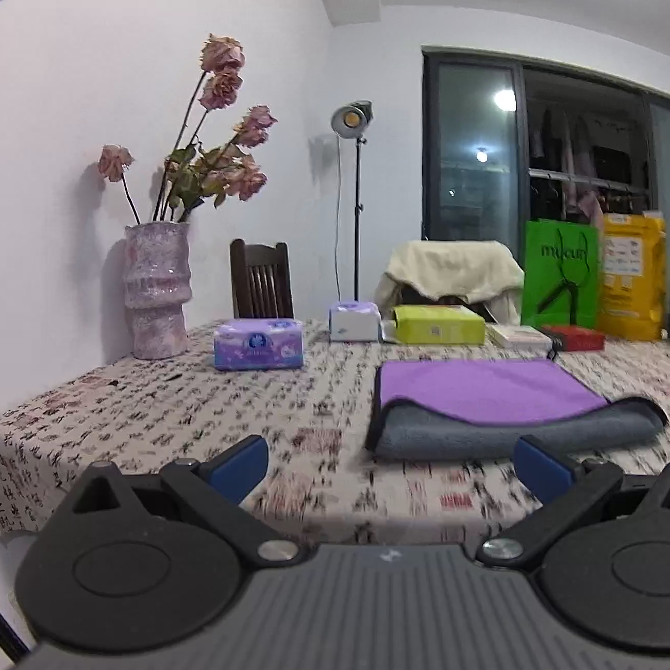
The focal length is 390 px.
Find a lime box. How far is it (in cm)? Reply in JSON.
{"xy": [438, 325], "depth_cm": 74.4}
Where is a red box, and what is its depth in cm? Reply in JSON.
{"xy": [575, 338], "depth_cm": 69.9}
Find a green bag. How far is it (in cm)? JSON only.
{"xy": [559, 273], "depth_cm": 83.7}
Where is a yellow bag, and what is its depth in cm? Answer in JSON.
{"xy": [634, 279], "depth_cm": 80.4}
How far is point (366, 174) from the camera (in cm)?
213.7
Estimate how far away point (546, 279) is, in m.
0.84
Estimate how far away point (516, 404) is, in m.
0.43
